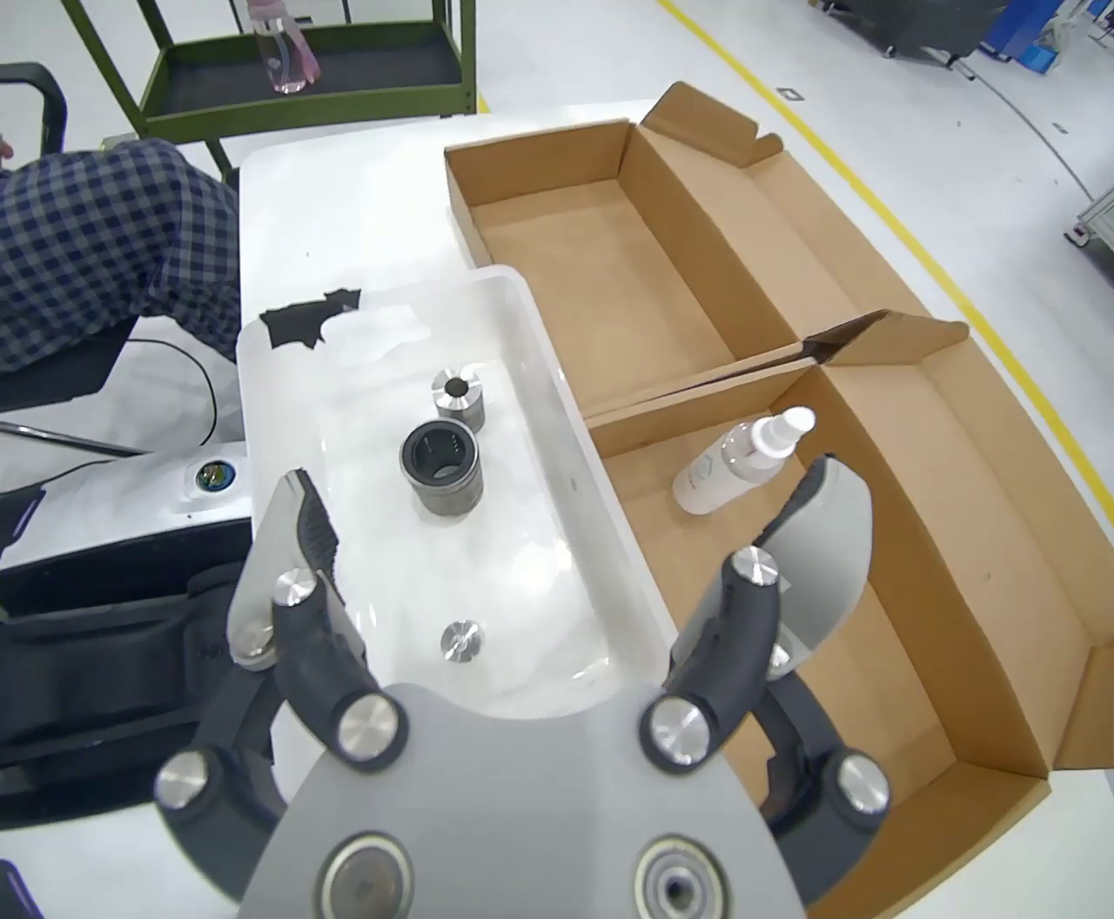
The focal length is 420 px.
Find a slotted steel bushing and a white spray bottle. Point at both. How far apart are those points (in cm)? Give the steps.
Slotted steel bushing: at (459, 399), depth ~ 30.9 cm
White spray bottle: at (735, 462), depth ~ 25.1 cm
Gap across the image ~ 18.5 cm
Depth gap = 30.9 - 25.1 = 5.8 cm
Distance = sqrt(gap across the image**2 + depth gap**2) = sqrt(18.5**2 + 5.8**2) = 19.4 cm
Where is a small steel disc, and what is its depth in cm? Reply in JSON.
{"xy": [459, 640], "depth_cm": 25.3}
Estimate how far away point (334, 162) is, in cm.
47.8
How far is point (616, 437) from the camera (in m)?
0.316
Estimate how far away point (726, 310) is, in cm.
38.9
